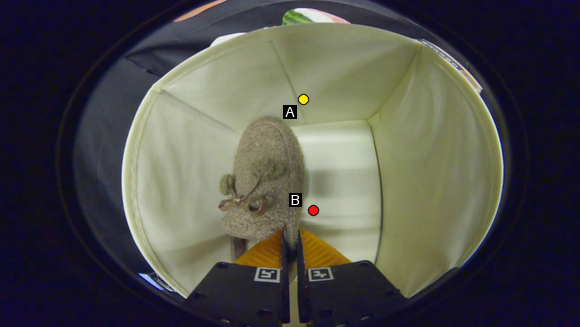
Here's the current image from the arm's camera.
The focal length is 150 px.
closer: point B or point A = point A
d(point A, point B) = 139 millimeters
